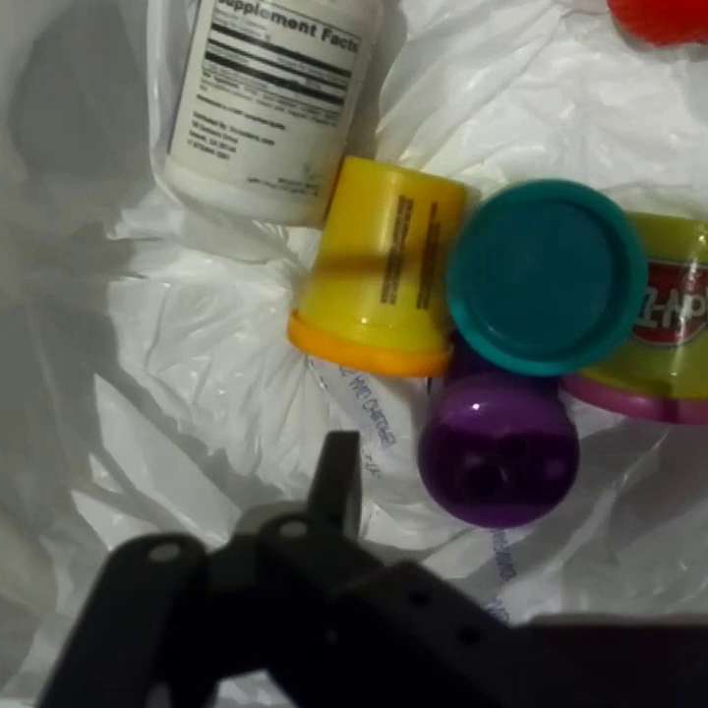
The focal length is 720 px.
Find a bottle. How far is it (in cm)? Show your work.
Location: (279, 50)
Edges: (184, 80), (351, 117)
Size in pixels = √((351 - 184)² + (117 - 80)²) = 171 px
True size ≈ 4.3 cm
Distance from the camera = focal length · true size / size in pixels = 720 · 4.3 / 171 = 18.1 cm
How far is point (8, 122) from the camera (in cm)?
20.8
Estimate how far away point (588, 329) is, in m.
0.190
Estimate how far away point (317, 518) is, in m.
0.119
